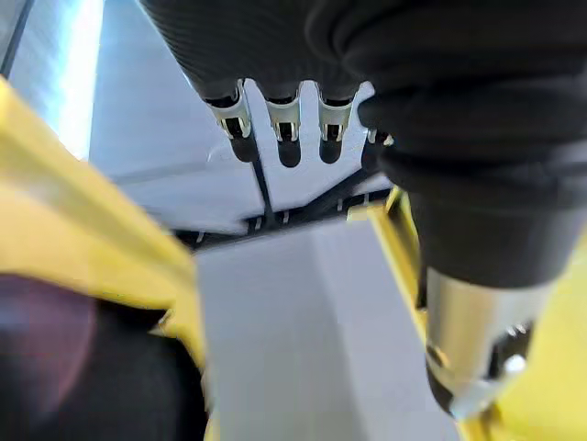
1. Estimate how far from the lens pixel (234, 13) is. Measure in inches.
approximately 2.4 inches
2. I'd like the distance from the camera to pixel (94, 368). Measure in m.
approximately 0.197 metres
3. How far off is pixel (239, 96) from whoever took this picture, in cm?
approximately 12.1 centimetres
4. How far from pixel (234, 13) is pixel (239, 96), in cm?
approximately 6.2 centimetres
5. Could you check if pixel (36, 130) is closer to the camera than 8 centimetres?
no
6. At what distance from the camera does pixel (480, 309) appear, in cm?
approximately 7.5 centimetres
